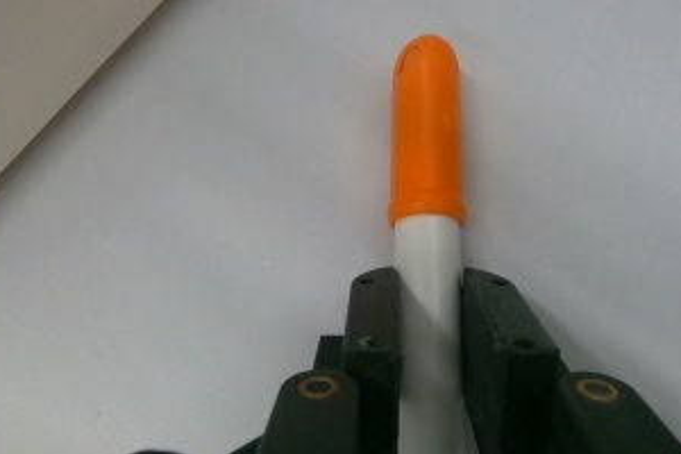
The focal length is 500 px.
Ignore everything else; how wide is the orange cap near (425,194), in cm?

Roughly 1.3 cm.

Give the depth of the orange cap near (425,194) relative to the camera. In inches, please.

Roughly 3.6 in.

